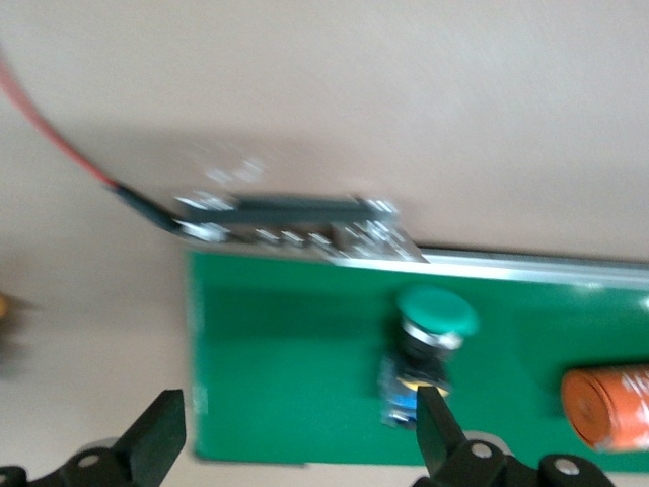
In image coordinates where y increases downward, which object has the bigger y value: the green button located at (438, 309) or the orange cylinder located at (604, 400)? The orange cylinder
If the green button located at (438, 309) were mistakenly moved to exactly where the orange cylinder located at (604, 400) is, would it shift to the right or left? Right
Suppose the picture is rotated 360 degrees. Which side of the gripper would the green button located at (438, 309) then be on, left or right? Right
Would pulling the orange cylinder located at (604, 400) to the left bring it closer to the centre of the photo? Yes
